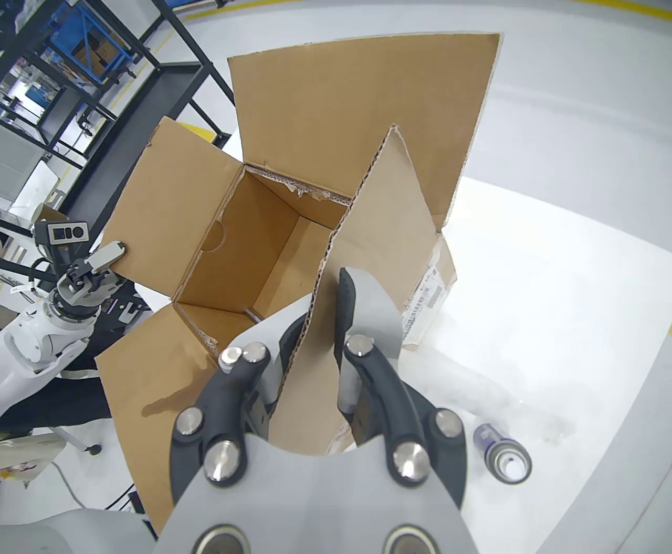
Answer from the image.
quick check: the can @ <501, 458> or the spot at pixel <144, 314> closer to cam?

The can @ <501, 458> is in front.

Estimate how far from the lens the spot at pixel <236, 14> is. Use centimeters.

It's 235.2 centimeters away.

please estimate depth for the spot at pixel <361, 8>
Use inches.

Estimated at 66.2 inches.

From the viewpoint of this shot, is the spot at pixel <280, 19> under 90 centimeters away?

No.

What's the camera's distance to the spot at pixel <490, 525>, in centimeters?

About 30.7 centimeters from the camera.

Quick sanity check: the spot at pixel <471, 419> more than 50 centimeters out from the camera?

No.

